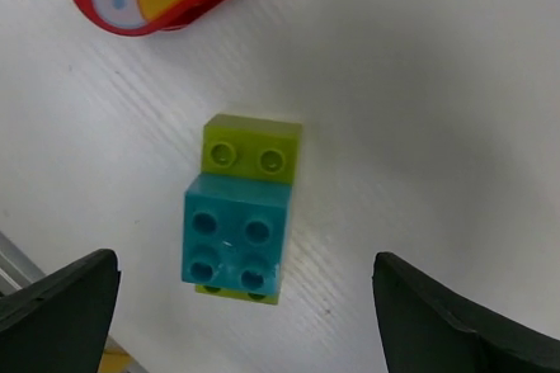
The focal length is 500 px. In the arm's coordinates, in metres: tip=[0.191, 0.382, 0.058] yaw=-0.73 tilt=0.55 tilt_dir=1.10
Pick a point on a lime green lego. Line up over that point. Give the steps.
Lime green lego: at (246, 147)
Going straight down, the gripper lands at: (245, 256)
Gap right in the picture ≈ -0.003 m
Gap up in the picture ≈ 0.029 m
Picture right, in the arm's axes = (cos(yaw), sin(yaw)) = (cos(-0.73), sin(-0.73)) = (0.745, -0.667)
Picture up, in the arm's axes = (-sin(yaw), cos(yaw)) = (0.667, 0.745)
Move = gap right × picture right + gap up × picture up = -0.003 × (0.745, -0.667) + 0.029 × (0.667, 0.745) = (0.017, 0.024) m
Target = tip + move = (0.191, 0.382) + (0.017, 0.024) = (0.208, 0.406) m
Length of the move = √(0.017² + 0.024²) = 0.029 m
Lined up before the move (within 0.02 m)? 0.029 ≥ 0.02, so no
